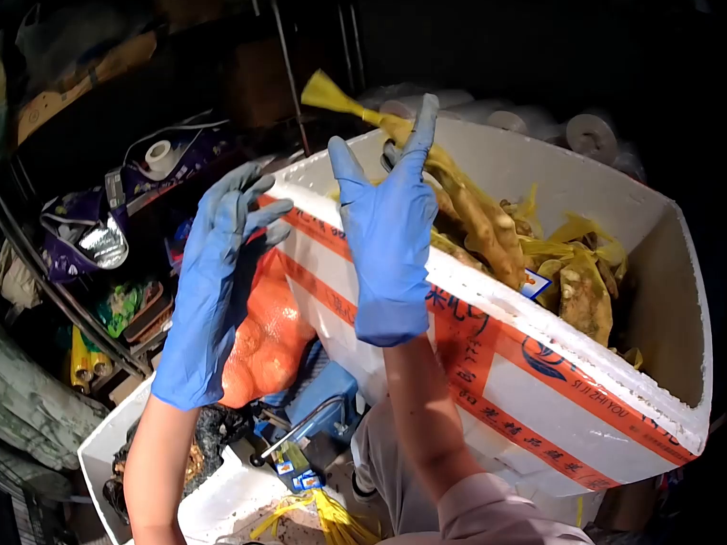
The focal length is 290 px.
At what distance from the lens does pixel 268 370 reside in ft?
2.38

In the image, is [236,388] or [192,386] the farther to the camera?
[236,388]

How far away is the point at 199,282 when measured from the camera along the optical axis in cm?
16.8

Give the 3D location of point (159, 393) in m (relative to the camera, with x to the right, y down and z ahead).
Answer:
(-0.151, 0.091, 0.165)

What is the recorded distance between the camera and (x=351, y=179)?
19.1 centimetres

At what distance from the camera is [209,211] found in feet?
0.64

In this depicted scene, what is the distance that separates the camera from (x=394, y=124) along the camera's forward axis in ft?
0.75

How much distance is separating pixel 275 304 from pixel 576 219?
0.69m

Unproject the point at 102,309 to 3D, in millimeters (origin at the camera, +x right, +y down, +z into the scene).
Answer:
(-1019, 146, 797)

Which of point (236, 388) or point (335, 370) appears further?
point (335, 370)

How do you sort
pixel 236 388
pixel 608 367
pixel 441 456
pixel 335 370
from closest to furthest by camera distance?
pixel 608 367 → pixel 441 456 → pixel 236 388 → pixel 335 370

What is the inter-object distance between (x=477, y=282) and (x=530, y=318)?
1.96 inches

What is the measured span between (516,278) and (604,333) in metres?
0.14

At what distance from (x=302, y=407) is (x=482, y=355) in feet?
1.90

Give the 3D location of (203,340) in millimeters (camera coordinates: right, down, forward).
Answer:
(-108, 46, 174)

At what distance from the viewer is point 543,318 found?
0.582ft

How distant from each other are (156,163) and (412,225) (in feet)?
3.12

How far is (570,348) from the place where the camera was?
16.0 centimetres

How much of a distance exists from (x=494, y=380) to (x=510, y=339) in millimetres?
64

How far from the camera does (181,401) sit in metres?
0.17

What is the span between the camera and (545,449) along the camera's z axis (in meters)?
0.22

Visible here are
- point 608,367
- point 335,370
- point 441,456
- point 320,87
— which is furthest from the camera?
point 335,370

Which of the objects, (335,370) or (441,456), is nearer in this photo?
(441,456)
